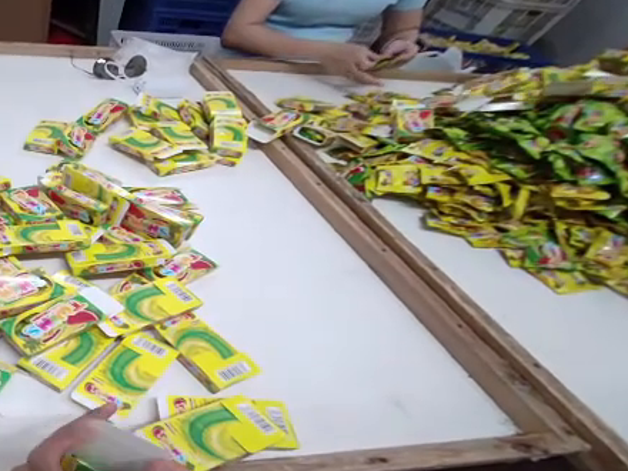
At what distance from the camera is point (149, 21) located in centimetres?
247.2

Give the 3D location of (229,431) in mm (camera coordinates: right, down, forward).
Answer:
(-52, 211, 373)

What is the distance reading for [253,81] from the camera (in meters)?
1.200

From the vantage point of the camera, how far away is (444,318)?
0.693 meters

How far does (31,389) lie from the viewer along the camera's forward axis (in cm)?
32.8

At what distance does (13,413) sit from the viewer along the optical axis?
0.307m

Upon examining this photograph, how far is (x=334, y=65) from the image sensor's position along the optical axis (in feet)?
4.270

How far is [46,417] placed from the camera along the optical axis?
0.320 metres

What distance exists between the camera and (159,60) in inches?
43.09

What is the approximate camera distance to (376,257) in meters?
0.751
